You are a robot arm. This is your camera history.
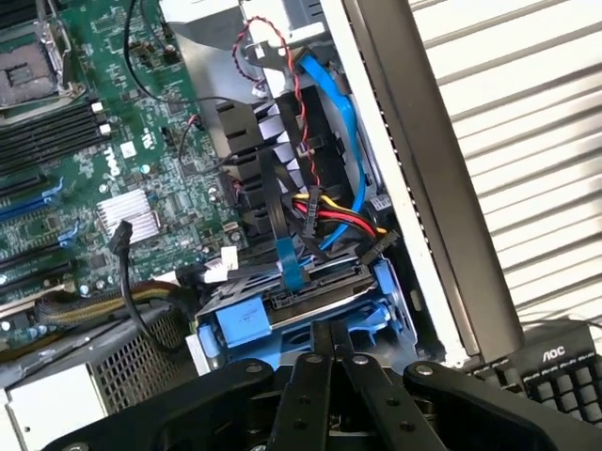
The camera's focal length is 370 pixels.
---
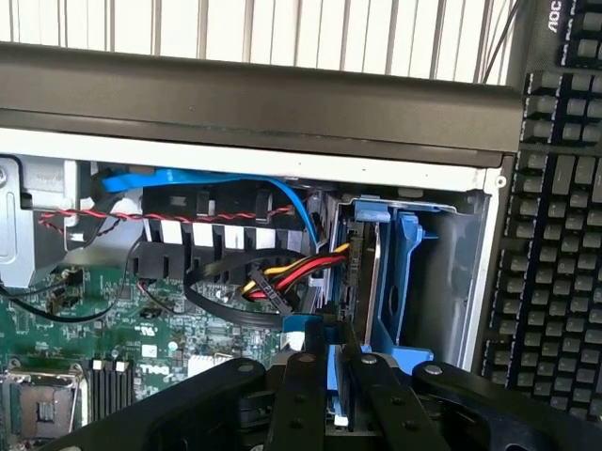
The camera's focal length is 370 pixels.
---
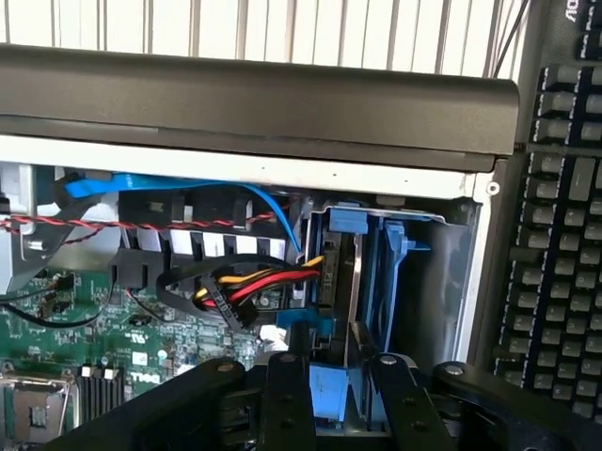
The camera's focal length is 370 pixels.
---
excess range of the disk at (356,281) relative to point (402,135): 3.5cm.
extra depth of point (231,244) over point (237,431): 13.0cm.
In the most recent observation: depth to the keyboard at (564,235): 27.7cm.
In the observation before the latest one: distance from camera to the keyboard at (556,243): 31.5cm.
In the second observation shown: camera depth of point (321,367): 10.2cm.
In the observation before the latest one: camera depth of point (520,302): 32.1cm.
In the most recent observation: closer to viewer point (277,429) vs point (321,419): Point (277,429).
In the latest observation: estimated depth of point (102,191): 16.7cm.
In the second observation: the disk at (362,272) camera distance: 19.2cm.
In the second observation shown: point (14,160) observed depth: 23.4cm.
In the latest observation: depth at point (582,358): 29.7cm.
